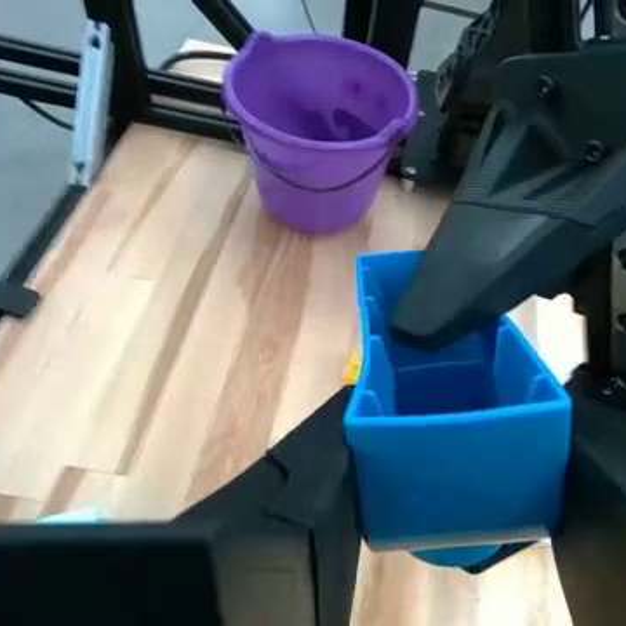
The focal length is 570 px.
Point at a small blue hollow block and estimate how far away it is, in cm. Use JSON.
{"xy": [458, 416], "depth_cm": 8.0}
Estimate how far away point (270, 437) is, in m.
0.43
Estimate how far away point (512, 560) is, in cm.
41.1
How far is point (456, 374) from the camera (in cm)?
12.1
